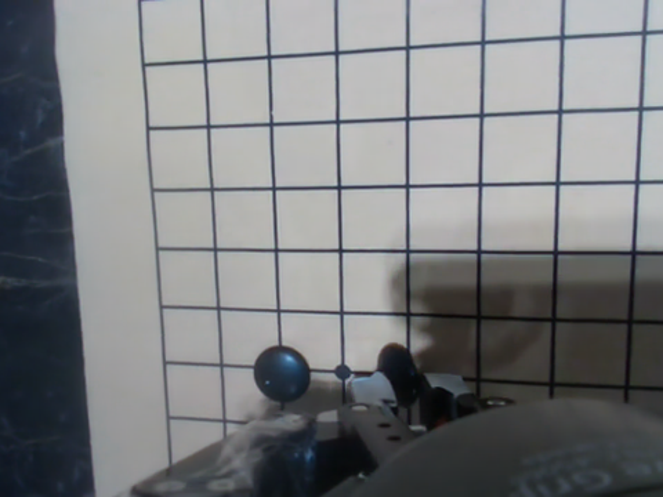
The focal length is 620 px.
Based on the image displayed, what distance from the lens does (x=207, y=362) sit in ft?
0.79

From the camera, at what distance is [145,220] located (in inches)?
9.27

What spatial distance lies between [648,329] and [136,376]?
18.7 centimetres

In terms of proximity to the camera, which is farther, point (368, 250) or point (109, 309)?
point (109, 309)

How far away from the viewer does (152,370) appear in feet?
0.81

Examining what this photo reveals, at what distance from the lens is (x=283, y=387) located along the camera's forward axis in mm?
233

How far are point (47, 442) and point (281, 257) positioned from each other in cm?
13.2

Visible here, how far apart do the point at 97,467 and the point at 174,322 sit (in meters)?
0.07

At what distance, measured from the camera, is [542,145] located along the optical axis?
0.21 meters

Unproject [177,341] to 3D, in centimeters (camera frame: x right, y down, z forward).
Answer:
(-6.0, 3.6, 24.1)

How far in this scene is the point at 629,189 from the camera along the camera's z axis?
20.5 cm

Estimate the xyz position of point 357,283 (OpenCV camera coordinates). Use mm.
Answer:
(9, 13, 225)

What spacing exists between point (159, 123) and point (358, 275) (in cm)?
9.2

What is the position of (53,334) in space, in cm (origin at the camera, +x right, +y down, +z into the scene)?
(-11.4, 3.5, 25.0)

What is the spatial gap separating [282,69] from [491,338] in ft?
0.39

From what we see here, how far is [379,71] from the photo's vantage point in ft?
0.70

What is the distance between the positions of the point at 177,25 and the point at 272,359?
0.13 meters

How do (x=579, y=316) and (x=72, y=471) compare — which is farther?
(x=72, y=471)

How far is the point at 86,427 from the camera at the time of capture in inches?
10.03

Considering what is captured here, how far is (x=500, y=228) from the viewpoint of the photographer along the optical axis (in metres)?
0.21
